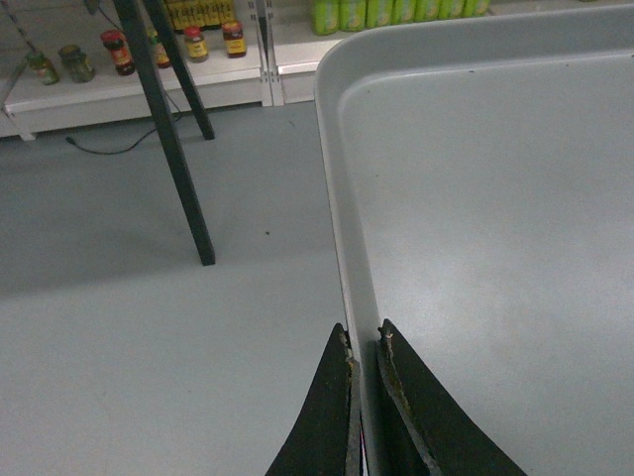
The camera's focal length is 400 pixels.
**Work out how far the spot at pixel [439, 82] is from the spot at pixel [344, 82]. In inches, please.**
1.5 inches

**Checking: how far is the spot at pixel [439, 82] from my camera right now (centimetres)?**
15.7 centimetres

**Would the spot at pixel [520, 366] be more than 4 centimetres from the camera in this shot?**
yep

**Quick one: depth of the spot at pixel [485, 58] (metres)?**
0.158 metres

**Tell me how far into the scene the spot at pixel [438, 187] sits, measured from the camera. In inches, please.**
5.2 inches

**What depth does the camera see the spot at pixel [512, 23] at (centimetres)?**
15.1 centimetres

